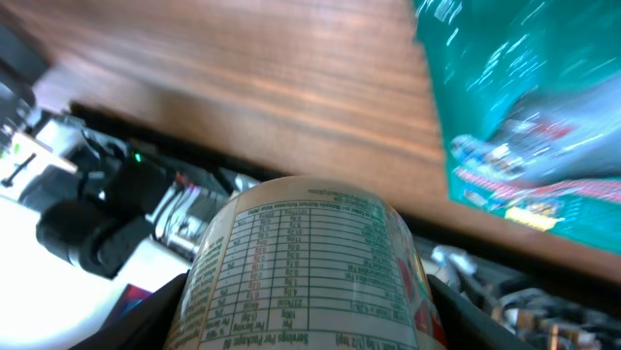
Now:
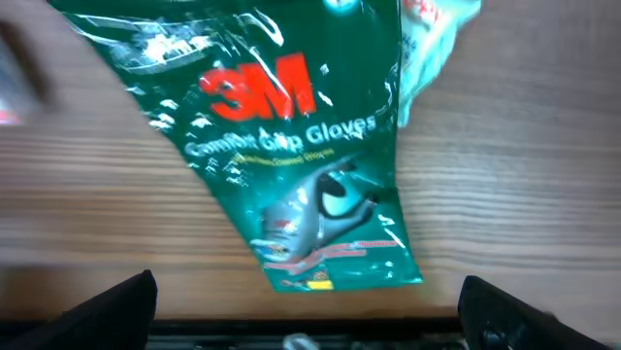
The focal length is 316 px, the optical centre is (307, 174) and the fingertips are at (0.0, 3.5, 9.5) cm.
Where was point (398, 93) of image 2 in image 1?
out of view
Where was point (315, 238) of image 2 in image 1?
[588, 168]
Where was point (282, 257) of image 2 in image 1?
[505, 175]
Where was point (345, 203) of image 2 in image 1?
out of view
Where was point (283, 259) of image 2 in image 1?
[504, 177]
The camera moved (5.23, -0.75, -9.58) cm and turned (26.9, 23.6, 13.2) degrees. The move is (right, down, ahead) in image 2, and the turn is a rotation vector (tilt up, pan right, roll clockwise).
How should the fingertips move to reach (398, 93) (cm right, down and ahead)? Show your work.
In image 1: out of view, so can't triangulate
Depth ~ 16.6 cm
Right of the camera = (x - centre x) * depth / focal length = (398 - 307) * 16.6 / 316 = 4.8 cm
Down from the camera = (y - centre y) * depth / focal length = (93 - 174) * 16.6 / 316 = -4.3 cm
From the fingertips = (right, down, depth) - fingertips = (4.8, -4.3, 16.6) - (0.0, 3.5, 9.5) = (4.8, -7.8, 7.1) cm
Is that point where the fingertips would close? no
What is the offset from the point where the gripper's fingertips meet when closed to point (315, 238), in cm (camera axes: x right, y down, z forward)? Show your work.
In image 1: (588, 168)
Lens distortion: small
Corrected for the turn = (588, 168) rotated by (-26.9, -23.6, -13.2) degrees = (427, 268)
Shift in x = 427 - 315 = 112 px
Pixels from centre = 427 - 307 = 120 px
Depth = (focal length * move right - pixels from centre * move ahead) / shift = (316 * 5.23 - 120 * (-9.58)) / 112 = (1652.68 - (-1149.6)) / 112 = 2802.28 / 112 = 25.0 cm
Right of the camera = (x - centre x) * depth / focal length = (315 - 307) * 25.0 / 316 = 0.6 cm
Down from the camera = (y - centre y) * depth / focal length = (238 - 174) * 25.0 / 316 = 5.1 cm
From the fingertips = (right, down, depth) - fingertips = (0.6, 5.1, 25.0) - (0.0, 3.5, 9.5) = (0.6, 1.6, 15.5) cm
Is that point where the fingertips would close? no
